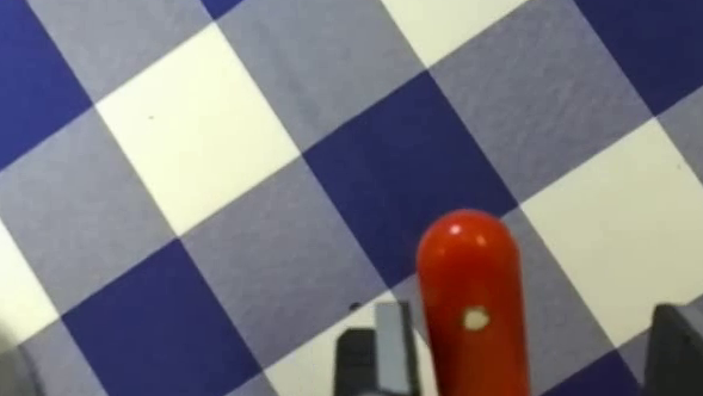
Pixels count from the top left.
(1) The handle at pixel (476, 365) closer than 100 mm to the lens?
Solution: No
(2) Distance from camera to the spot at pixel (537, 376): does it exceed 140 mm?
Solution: Yes
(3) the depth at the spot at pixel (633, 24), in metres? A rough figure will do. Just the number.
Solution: 0.22
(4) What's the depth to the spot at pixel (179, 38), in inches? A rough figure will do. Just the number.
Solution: 9
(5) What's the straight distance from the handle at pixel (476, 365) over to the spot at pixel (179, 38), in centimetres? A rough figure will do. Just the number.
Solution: 14
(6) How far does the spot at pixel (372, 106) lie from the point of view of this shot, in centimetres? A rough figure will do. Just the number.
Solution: 23
